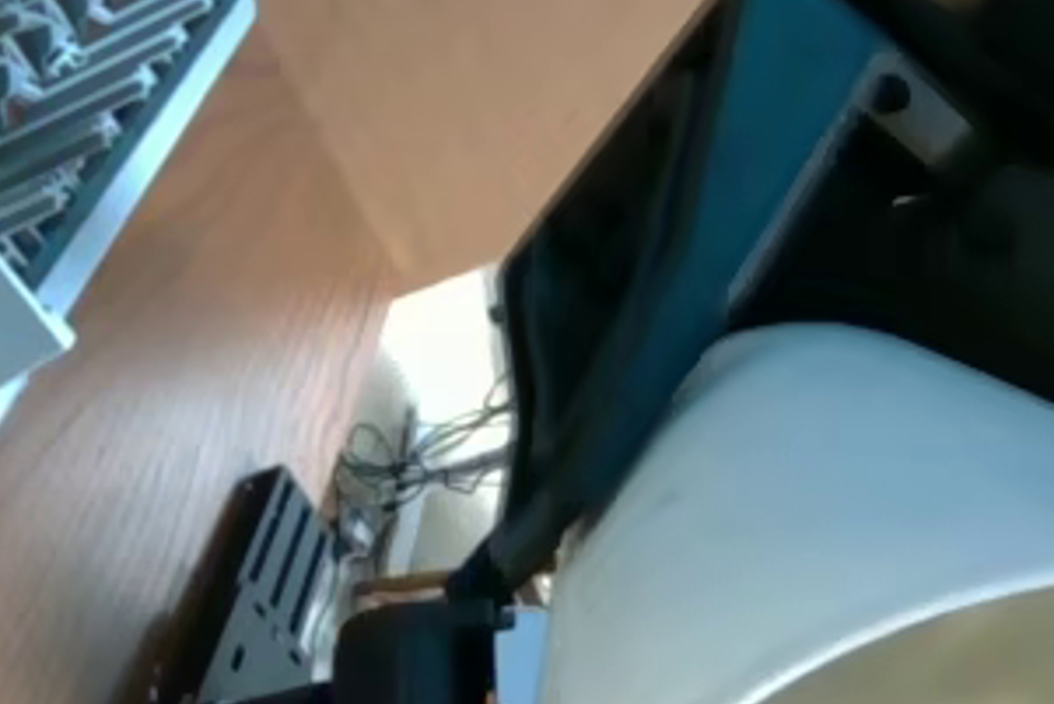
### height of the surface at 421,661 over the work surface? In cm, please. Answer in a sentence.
The surface at 421,661 is 14.6 centimetres above the work surface.

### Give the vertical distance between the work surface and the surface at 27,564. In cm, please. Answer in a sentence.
Measured up from the work surface, the surface at 27,564 is at 0.0 centimetres.

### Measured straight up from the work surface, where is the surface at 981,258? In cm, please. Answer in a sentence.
Relative to the work surface, the height of the surface at 981,258 is 35.6 centimetres.

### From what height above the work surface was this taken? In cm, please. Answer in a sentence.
The lens's height over the work surface is 33.7 centimetres.

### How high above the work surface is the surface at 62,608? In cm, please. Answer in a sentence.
Measured up from the work surface, the surface at 62,608 is at 0.0 centimetres.

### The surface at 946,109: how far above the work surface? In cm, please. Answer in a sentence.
Measured up from the work surface, the surface at 946,109 is at 35.8 centimetres.

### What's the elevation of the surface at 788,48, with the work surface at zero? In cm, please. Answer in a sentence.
Relative to the work surface, the height of the surface at 788,48 is 34.1 centimetres.

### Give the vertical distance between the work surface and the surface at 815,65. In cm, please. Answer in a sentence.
Measured up from the work surface, the surface at 815,65 is at 34.4 centimetres.

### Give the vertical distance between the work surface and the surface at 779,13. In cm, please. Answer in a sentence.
Relative to the work surface, the height of the surface at 779,13 is 34.2 centimetres.

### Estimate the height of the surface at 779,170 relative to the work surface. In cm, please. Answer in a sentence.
The surface at 779,170 is 33.6 centimetres above the work surface.

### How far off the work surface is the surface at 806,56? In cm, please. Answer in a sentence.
The surface at 806,56 is 34.3 centimetres above the work surface.

